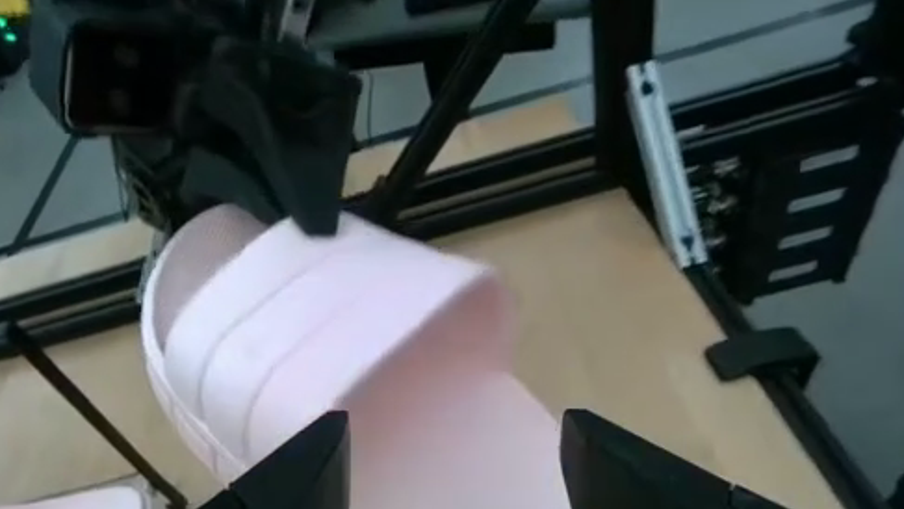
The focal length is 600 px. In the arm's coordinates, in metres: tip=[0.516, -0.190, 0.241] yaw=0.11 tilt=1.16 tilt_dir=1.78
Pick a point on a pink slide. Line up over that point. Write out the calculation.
Pink slide: pixel (353, 322)
Spot straight below the gripper: below the picture
Offset right in the picture ≈ -0.027 m
Offset up in the picture ≈ 0.056 m
Picture right, in the arm's axes = (cos(yaw), sin(yaw)) = (cos(0.11), sin(0.11)) = (0.994, 0.110)
Picture up, in the arm's axes = (-sin(yaw), cos(yaw)) = (-0.110, 0.994)
Move = offset right * picture right + offset up * picture up = -0.027 * (0.994, 0.110) + 0.056 * (-0.110, 0.994) = (-0.033, 0.053) m
New position = tip + move = (0.516, -0.190) + (-0.033, 0.053) = (0.483, -0.137) m
Length of the move = sqrt((-0.033)^2 + 0.053^2) = 0.062 m
Lined up before the move (within 0.02 m)? 0.062 >= 0.02, so no
